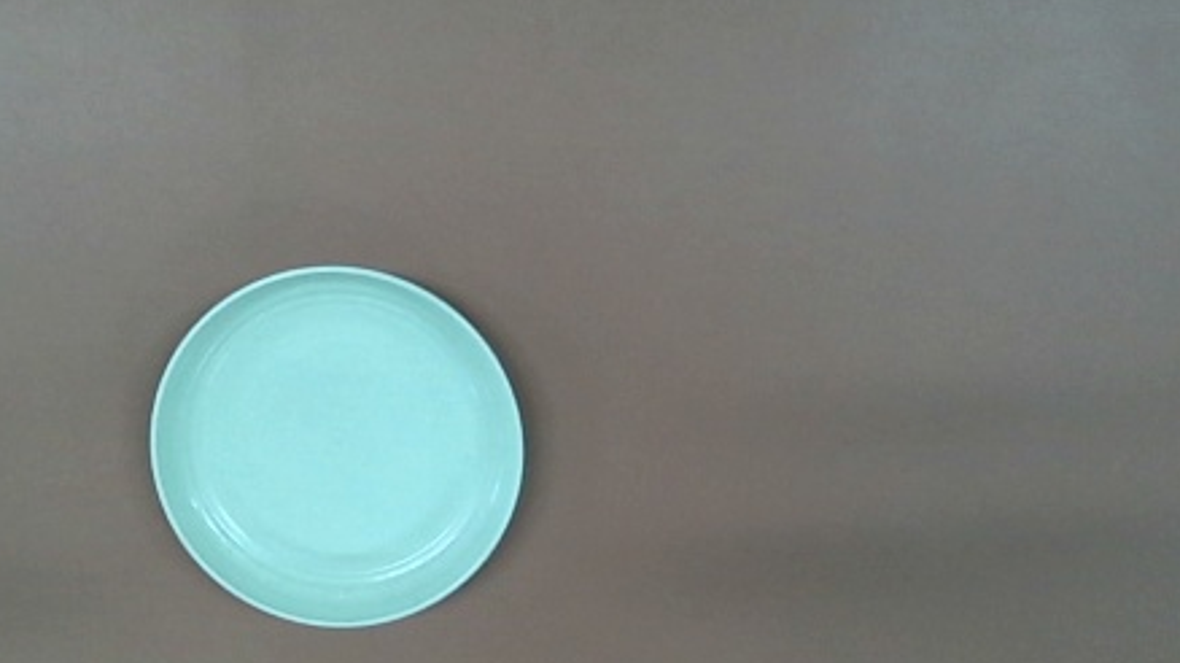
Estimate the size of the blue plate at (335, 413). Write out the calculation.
True size: about 19.9 cm
Edges: (152, 447), (521, 447)
Size in pixels = 521 - 152 = 369 px
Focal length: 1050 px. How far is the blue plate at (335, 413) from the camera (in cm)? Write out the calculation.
Distance from the camera = focal length * true size / size in pixels = 1050 * 19.9 / 369 = 56.6 cm
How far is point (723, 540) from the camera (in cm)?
58.9
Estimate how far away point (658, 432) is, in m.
0.576
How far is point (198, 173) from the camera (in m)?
0.549
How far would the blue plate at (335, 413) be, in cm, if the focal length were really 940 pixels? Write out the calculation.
Distance from the camera = focal length * true size / size in pixels = 940 * 19.9 / 369 = 50.7 cm
